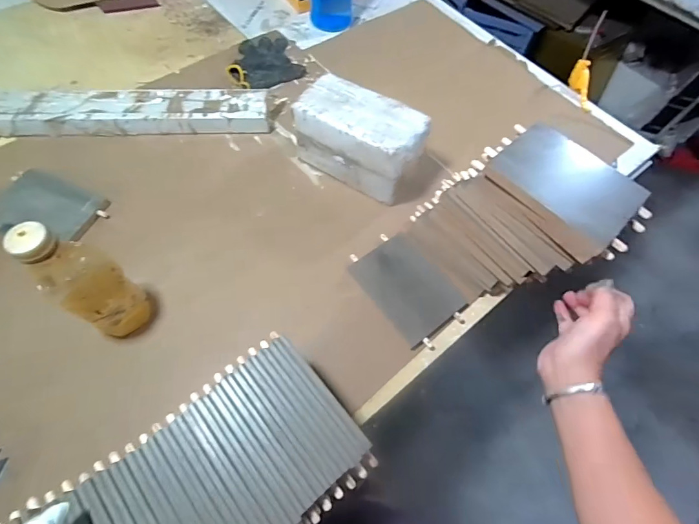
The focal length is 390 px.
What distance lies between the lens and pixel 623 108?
5.448ft

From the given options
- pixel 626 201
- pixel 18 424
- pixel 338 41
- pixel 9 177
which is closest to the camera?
pixel 626 201

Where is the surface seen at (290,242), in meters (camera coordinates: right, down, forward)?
(-0.101, -0.033, 0.661)

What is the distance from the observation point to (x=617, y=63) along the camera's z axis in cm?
159.0

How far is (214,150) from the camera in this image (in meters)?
0.71

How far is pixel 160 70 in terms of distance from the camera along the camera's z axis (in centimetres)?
81.7

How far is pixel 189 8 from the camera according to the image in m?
0.92

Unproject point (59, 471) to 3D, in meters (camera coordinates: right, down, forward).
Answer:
(-0.358, 0.259, 0.477)

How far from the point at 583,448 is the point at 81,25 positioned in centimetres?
118.6

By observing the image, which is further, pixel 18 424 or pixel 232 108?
pixel 232 108

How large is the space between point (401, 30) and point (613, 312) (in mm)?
861

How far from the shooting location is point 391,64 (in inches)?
36.78

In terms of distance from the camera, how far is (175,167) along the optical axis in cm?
69.4

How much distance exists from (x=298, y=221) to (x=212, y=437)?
37.7 cm

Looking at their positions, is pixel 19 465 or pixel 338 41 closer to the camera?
pixel 19 465

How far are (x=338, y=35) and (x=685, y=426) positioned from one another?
76.11 inches

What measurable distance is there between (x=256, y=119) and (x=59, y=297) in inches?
17.39

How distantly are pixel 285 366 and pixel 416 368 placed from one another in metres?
0.21

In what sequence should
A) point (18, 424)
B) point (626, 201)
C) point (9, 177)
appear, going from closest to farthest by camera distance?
point (626, 201) < point (18, 424) < point (9, 177)

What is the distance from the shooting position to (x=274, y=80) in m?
0.79

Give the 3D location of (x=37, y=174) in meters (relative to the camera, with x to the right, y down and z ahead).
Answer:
(-0.527, -0.148, 0.653)

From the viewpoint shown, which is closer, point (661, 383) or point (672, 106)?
point (672, 106)

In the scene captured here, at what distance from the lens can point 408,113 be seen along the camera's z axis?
23.87 inches
